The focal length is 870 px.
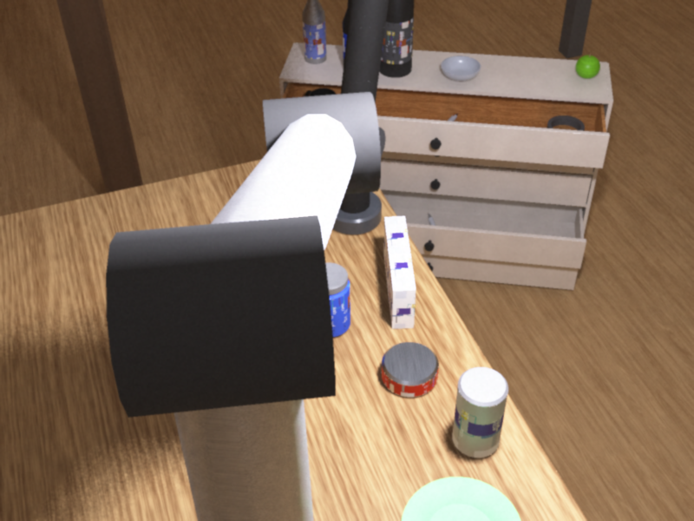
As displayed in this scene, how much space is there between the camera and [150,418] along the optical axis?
4.137 feet

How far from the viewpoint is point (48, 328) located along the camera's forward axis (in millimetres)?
1398

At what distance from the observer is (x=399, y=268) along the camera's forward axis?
1360 millimetres

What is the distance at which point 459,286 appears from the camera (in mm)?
2504

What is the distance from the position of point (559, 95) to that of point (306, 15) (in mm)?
680

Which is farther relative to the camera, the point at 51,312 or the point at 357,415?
the point at 51,312

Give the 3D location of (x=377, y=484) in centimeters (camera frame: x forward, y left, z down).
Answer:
(117.4, -4.2, 30.2)

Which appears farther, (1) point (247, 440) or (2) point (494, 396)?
(2) point (494, 396)

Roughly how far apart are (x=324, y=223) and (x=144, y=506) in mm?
679

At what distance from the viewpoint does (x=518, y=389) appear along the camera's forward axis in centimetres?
222.4

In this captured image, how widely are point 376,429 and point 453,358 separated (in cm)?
17.9

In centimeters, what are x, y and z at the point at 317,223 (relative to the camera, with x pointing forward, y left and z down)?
(47.6, 1.6, -2.0)

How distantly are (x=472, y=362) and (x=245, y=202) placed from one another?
824mm

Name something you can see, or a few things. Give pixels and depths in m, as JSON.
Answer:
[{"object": "can", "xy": [479, 412], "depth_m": 1.129}, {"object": "box", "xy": [399, 273], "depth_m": 1.353}]

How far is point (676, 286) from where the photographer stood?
2491 millimetres

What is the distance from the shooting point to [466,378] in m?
1.150

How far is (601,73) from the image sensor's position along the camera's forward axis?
89.54 inches
